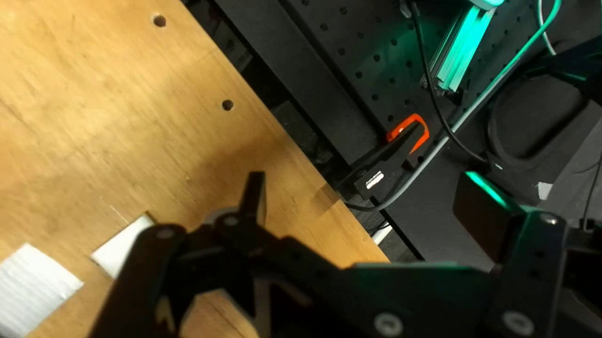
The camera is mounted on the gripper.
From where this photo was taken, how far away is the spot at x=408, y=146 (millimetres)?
318
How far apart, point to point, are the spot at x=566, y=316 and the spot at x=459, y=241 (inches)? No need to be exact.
13
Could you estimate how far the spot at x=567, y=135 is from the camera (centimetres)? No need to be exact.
44
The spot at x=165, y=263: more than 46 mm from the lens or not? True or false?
true
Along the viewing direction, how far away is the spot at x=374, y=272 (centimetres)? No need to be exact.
9
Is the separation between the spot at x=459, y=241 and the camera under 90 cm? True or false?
true
